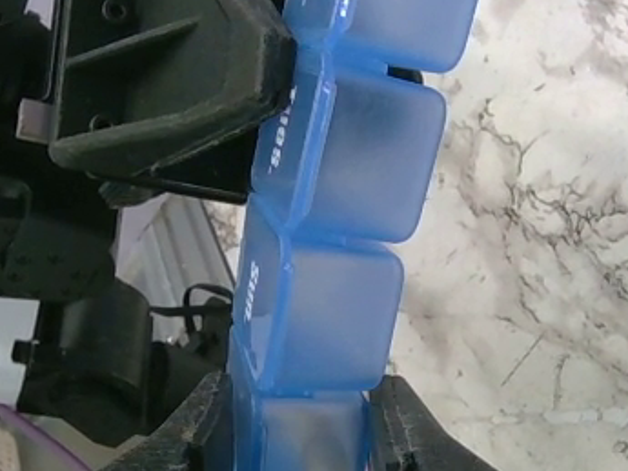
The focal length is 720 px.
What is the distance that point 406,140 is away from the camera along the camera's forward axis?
0.115 metres

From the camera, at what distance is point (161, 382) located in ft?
1.443

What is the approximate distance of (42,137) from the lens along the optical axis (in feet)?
0.619

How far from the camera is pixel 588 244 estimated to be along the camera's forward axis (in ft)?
1.076

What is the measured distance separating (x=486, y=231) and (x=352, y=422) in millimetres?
272

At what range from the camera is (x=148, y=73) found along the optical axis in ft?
0.572

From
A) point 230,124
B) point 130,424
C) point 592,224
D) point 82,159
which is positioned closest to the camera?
point 230,124

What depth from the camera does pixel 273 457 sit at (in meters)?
0.119

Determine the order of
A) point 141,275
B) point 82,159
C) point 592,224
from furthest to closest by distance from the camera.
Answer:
point 141,275
point 592,224
point 82,159

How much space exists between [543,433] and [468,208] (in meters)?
0.140

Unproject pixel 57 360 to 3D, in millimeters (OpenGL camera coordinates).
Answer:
(-138, -68, -384)

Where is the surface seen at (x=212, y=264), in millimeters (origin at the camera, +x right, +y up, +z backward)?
(-84, -25, -599)

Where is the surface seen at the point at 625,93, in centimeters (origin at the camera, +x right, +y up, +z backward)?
(15.2, 6.9, -35.0)

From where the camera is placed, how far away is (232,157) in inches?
7.82

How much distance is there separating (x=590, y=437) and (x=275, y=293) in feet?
0.727

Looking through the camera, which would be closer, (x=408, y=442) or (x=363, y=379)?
(x=408, y=442)

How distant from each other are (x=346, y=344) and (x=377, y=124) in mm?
36

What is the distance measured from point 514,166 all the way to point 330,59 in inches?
11.48

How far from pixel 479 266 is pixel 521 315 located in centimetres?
4.3

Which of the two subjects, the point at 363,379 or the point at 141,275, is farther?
the point at 141,275

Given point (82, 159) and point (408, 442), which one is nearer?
point (408, 442)

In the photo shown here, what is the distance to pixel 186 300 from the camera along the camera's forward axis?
576 millimetres

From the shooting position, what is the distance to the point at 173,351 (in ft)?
1.509
